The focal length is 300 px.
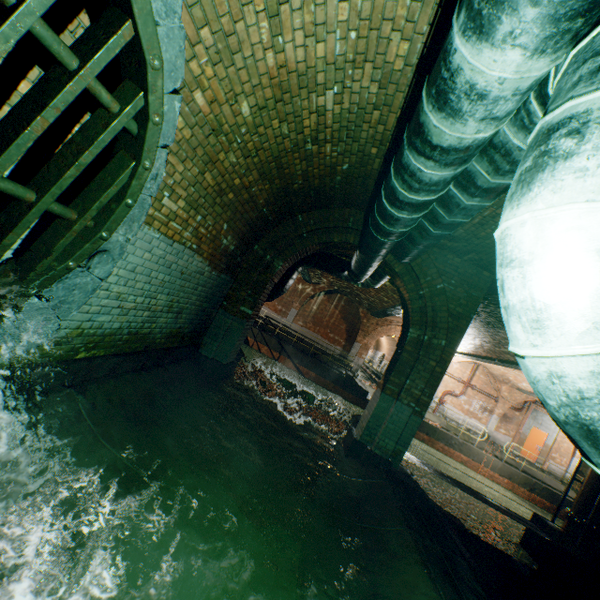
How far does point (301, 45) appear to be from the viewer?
8.77 feet

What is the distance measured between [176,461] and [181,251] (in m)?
2.62

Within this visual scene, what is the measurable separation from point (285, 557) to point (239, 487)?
975 millimetres

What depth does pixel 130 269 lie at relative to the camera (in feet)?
11.1

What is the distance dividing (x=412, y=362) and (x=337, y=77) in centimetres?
510

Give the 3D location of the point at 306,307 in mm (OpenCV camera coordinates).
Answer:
(436, 503, 21453)

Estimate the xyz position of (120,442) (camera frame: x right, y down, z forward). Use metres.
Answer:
(-1.92, 1.52, 3.21)

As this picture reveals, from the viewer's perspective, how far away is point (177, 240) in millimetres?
3898

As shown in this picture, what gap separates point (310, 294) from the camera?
68.7 ft

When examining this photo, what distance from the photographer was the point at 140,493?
278 centimetres

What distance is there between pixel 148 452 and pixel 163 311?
6.36ft

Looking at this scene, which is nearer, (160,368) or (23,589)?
(23,589)

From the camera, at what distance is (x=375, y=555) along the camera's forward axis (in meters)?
3.44

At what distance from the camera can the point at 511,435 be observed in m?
19.6

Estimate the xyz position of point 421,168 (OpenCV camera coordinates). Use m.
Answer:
(1.04, -1.13, 2.57)

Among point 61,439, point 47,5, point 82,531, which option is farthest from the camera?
point 61,439

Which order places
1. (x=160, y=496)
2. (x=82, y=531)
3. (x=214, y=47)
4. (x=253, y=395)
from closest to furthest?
(x=82, y=531)
(x=214, y=47)
(x=160, y=496)
(x=253, y=395)

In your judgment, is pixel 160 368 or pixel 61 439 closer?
pixel 61 439

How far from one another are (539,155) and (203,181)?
11.0 feet

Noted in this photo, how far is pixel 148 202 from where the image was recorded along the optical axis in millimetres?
2703

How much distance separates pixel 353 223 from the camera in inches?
250

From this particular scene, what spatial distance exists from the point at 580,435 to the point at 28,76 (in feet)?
10.7

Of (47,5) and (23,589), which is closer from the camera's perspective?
(47,5)
